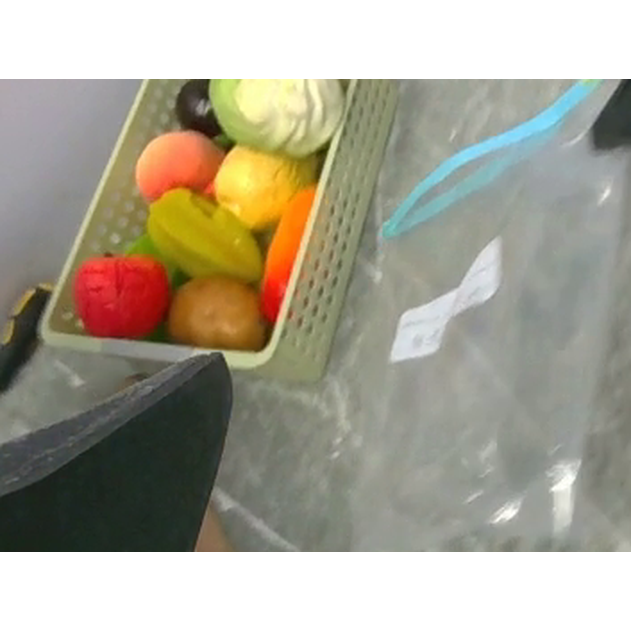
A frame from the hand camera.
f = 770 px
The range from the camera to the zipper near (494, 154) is six hundred millimetres.
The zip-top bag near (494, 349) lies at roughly five hundred thirty-eight millimetres from the camera.
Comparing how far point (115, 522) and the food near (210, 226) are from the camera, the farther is the food near (210, 226).
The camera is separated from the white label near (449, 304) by five hundred sixty-eight millimetres.
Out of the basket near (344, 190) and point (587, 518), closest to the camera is point (587, 518).
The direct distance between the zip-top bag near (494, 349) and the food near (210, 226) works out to two hundred forty-two millimetres.
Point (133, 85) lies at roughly seven hundred thirty-eight millimetres from the camera.
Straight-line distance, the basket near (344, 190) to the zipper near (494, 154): one hundred twenty-four millimetres.
